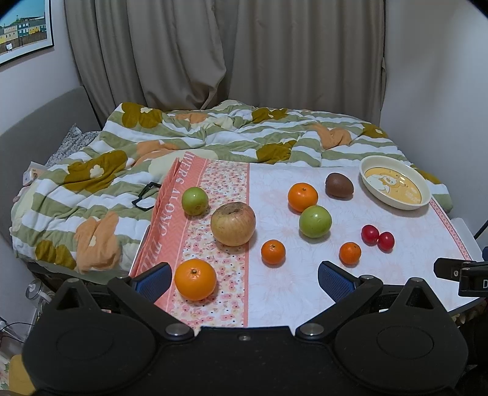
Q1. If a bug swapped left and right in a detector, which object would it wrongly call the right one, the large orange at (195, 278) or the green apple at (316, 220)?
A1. The large orange

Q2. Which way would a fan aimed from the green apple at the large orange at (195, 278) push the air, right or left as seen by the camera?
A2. Left

